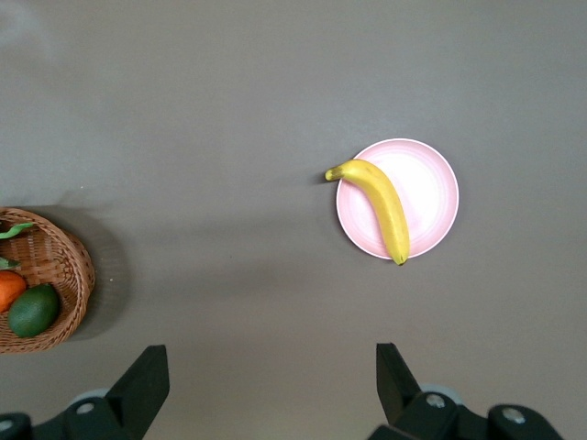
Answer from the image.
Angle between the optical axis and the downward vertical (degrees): 8 deg
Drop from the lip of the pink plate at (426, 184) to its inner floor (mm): 13 mm
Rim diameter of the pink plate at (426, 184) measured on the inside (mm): 181 mm
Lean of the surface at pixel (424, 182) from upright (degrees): 86 deg
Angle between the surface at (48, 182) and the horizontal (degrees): 0 deg
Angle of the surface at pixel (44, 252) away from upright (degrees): 87 deg
